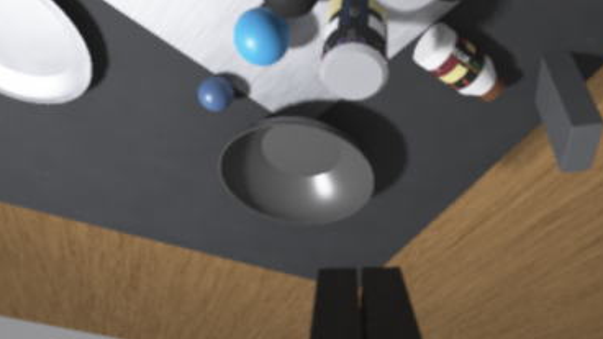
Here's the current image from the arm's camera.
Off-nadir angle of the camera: 50°
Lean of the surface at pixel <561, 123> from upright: 0°
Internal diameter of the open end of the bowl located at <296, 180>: 0.197 m
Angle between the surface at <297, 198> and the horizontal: 47°
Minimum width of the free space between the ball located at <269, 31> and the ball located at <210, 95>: 0.059 m
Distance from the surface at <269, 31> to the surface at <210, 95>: 0.120 m
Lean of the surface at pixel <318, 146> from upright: 90°
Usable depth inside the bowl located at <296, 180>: 0.053 m
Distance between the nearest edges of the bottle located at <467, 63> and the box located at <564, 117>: 0.041 m
